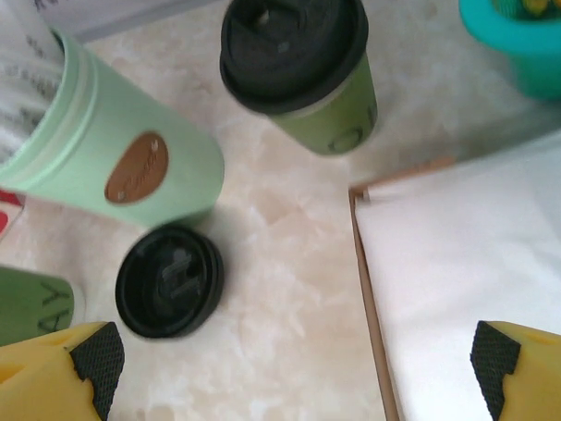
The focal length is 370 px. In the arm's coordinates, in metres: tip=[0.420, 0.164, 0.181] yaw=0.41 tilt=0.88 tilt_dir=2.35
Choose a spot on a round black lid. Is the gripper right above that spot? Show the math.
Round black lid: at (169, 286)
Where the gripper would land: (386, 337)
Offset right in the image ≈ -0.180 m
Offset up in the image ≈ 0.041 m
Image right, in the arm's axes = (cos(yaw), sin(yaw)) = (cos(0.41), sin(0.41)) = (0.917, 0.399)
Image up, in the arm's axes = (-sin(yaw), cos(yaw)) = (-0.399, 0.917)
Move = offset right * image right + offset up * image up = -0.180 * (0.917, 0.399) + 0.041 * (-0.399, 0.917) = (-0.181, -0.034) m
New position = tip + move = (0.420, 0.164) + (-0.181, -0.034) = (0.239, 0.130) m
Length of the move = sqrt((-0.181)^2 + (-0.034)^2) = 0.184 m
Lined up (within 0.02 m)? 0.184 >= 0.02, so no
